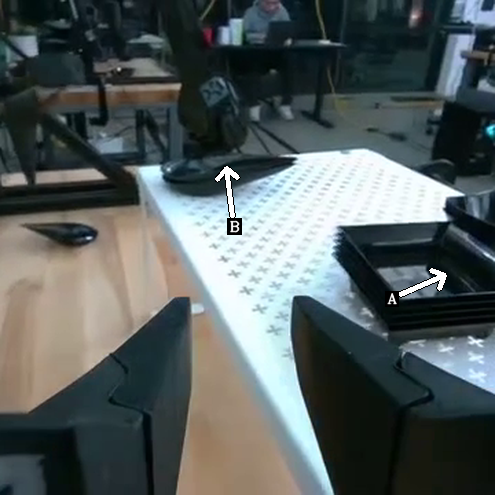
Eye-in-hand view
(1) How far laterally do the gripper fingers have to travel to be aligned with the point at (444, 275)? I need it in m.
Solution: 0.103 right
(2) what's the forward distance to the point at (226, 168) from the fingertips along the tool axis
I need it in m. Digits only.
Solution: 0.227
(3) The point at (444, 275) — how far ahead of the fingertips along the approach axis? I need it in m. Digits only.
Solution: 0.102
